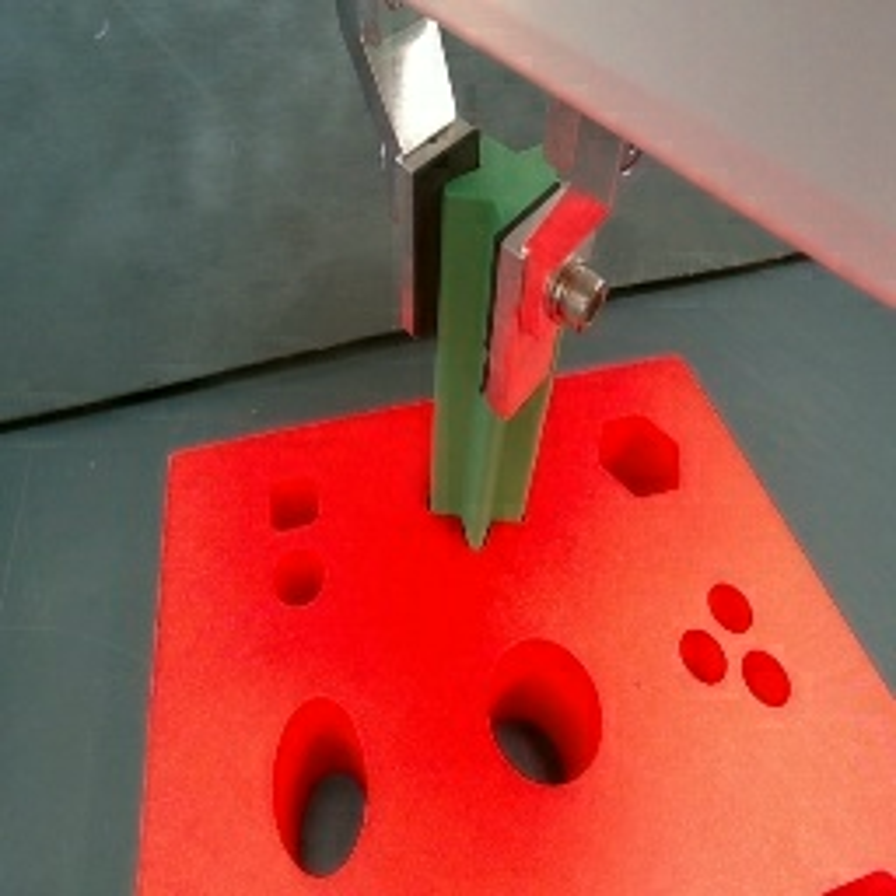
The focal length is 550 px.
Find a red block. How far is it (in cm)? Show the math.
Location: (715, 719)
Endpoints: (159, 628), (845, 628)
Size in the image = 845 − 159 = 686 px
True size ≈ 23.1 cm
Distance = focal length × true size / size in the image = 550 × 23.1 / 686 = 18.5 cm
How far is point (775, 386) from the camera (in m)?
0.326
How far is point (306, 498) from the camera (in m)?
0.216
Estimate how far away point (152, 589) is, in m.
0.240
